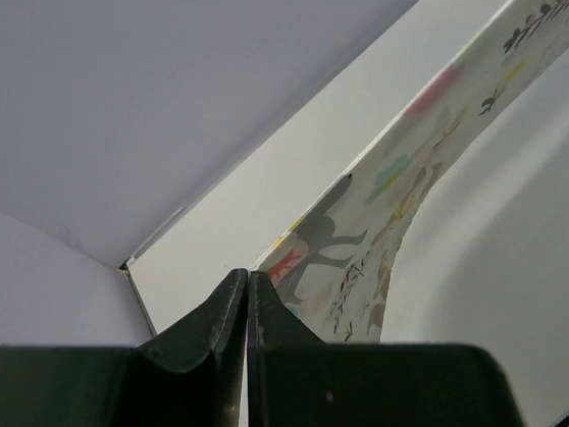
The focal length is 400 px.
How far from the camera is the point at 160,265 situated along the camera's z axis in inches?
33.60

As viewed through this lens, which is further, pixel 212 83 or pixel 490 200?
pixel 212 83

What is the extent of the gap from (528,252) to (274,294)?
0.565m

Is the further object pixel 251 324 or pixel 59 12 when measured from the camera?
pixel 59 12

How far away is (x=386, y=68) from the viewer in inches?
33.19

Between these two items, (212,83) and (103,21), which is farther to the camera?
(212,83)

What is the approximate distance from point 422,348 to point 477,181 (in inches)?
26.69

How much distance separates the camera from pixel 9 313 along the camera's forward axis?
530 mm

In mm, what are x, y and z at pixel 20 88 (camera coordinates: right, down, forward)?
(-407, -194, 597)

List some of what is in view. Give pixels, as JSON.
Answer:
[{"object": "cloth", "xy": [391, 216]}]

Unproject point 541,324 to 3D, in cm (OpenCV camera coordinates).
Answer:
(32.9, 14.2, 51.6)

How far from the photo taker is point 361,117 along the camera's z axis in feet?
2.655

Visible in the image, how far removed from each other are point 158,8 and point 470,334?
68.1cm

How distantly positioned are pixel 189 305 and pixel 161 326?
0.240ft

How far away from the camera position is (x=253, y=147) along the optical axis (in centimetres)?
90.4

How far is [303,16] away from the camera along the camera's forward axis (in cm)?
80.1

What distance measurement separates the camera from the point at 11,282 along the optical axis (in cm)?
58.0

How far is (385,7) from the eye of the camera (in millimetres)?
901
